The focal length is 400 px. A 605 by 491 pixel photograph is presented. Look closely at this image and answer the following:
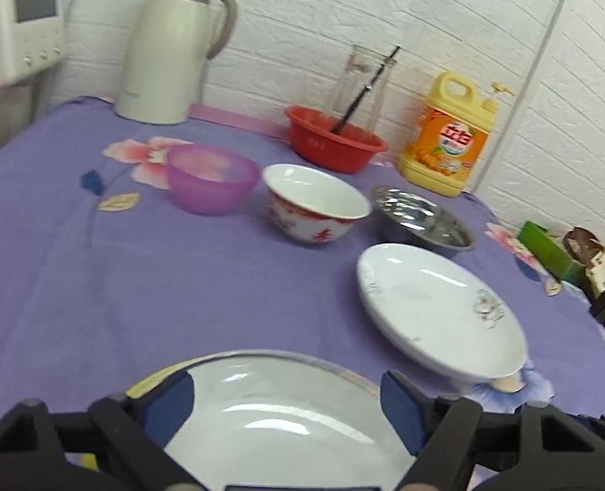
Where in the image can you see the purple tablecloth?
[77, 289]

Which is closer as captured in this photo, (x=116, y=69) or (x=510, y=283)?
(x=510, y=283)

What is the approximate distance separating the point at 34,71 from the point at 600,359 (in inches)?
36.74

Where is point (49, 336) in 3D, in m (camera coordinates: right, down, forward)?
(-0.156, 0.053, 0.207)

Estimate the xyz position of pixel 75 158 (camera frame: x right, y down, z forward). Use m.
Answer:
(-0.263, -0.106, 0.406)

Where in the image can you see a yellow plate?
(147, 383)

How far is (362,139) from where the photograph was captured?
64.3cm

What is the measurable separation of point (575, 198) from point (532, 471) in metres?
1.23

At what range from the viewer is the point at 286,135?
0.73m

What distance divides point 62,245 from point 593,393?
56.5 centimetres

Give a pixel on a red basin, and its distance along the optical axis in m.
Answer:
(335, 144), 0.612 m

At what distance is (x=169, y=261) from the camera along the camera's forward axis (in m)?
0.31

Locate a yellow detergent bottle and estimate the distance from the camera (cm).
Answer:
(453, 139), 71.6 cm

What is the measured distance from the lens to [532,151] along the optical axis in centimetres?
88.7

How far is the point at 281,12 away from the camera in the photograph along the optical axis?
0.65 meters

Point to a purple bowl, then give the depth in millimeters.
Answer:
[211,185], 363 millimeters

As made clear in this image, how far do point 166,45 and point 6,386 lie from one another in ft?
1.74

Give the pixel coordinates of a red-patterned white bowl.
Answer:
(316, 203)

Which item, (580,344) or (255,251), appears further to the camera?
(580,344)

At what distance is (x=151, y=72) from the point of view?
1.789ft

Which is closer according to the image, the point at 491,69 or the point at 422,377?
the point at 422,377

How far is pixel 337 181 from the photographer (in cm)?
45.0

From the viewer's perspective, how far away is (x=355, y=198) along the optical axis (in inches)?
17.07
